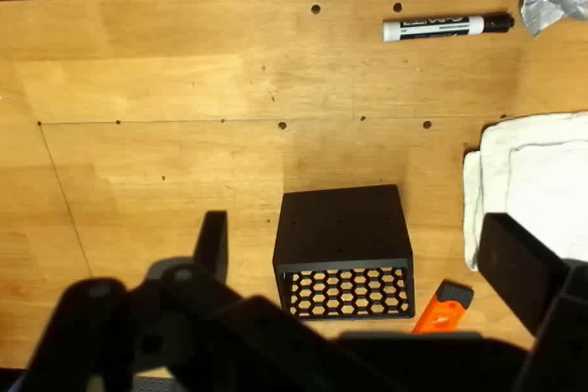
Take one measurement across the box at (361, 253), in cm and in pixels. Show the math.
Real span ≈ 13.4 cm
Edges: (273, 257), (411, 251)
Span in pixels = √((411 - 273)² + (257 - 251)²) = 138 px
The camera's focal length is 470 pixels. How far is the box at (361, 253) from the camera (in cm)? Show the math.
Depth = focal length · real span / span in pixels = 470 · 13.4 / 138 = 45.6 cm
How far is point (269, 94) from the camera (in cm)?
52.3
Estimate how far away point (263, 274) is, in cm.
65.1
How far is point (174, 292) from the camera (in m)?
0.109
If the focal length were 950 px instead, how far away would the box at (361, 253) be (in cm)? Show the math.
Depth = focal length · real span / span in pixels = 950 · 13.4 / 138 = 92.2 cm
